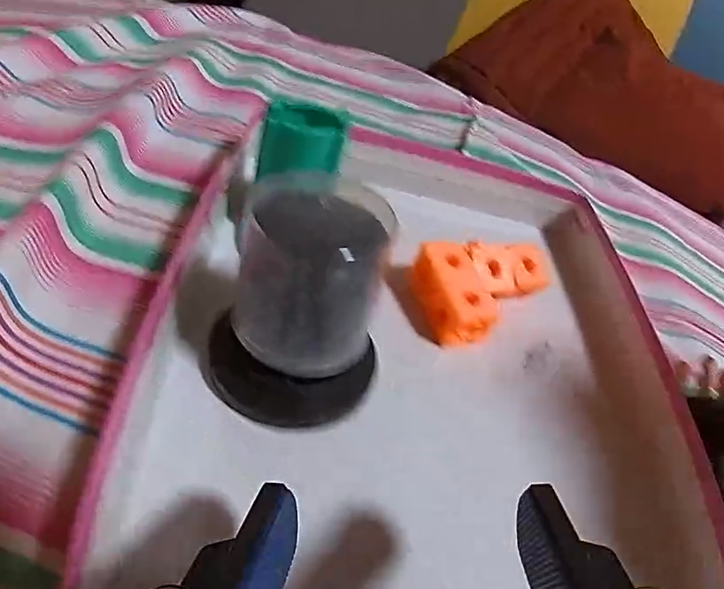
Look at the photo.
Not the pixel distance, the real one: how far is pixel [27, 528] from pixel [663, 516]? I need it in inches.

8.3

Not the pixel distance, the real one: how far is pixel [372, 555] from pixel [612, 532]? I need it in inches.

3.5

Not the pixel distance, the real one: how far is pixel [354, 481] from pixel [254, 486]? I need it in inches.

1.2

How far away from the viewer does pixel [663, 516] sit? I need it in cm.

16.5

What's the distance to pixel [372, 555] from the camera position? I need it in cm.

14.2

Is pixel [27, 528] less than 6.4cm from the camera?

no

